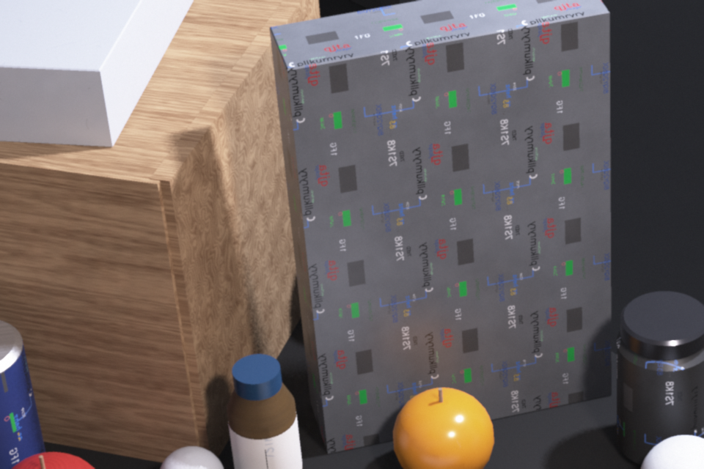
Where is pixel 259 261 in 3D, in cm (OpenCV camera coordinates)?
(-6.2, 1.8, 140.8)

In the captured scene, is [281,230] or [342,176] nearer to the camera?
[342,176]

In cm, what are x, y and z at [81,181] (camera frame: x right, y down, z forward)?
(-16.3, -3.2, 126.6)

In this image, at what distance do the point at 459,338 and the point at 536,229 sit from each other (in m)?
0.090

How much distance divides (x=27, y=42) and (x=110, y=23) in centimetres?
5.2

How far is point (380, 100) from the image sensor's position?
48.70 inches

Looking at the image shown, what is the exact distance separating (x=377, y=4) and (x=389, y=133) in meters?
2.177

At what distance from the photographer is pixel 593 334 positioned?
4.503ft

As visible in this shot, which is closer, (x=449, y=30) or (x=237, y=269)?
(x=449, y=30)

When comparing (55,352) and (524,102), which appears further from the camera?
(55,352)

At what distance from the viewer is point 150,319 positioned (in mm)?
1313

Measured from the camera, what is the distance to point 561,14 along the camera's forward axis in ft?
4.070

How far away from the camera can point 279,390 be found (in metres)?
1.303

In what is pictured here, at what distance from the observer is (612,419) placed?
1385 mm

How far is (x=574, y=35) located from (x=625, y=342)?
0.197 meters

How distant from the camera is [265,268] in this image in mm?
1421

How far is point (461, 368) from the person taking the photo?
4.472ft
